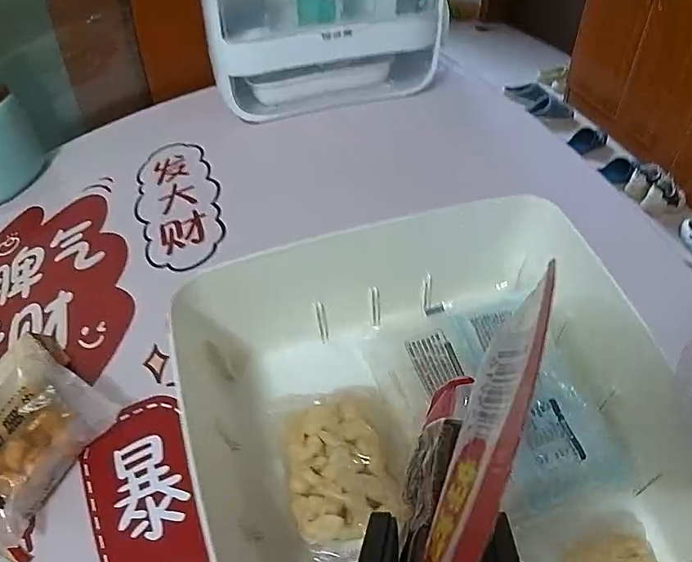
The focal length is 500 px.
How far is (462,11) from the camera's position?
292.1 cm

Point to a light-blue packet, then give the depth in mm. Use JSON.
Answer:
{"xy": [555, 413], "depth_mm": 268}

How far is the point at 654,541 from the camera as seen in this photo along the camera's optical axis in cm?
22.8

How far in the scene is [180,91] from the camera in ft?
2.196

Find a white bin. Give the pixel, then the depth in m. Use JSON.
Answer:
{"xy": [237, 307], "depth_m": 0.305}

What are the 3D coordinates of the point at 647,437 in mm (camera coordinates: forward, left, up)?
(239, -172, -83)

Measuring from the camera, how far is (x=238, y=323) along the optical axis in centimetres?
31.3

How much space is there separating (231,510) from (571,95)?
91.18 inches

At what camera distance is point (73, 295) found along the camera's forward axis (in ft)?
1.338

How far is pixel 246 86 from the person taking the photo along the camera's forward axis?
1.735 ft

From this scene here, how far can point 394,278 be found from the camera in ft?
1.076

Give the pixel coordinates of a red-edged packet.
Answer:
(474, 503)

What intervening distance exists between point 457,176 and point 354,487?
324mm

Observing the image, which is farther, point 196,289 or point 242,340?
point 242,340

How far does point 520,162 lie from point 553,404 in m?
0.297

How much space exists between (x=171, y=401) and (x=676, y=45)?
1.930 metres

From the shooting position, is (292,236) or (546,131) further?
(546,131)

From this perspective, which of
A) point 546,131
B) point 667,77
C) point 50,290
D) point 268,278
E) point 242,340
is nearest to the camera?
point 268,278

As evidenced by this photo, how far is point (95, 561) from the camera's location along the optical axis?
25.2 centimetres

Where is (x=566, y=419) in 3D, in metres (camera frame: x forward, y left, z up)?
(0.266, -0.129, -0.078)
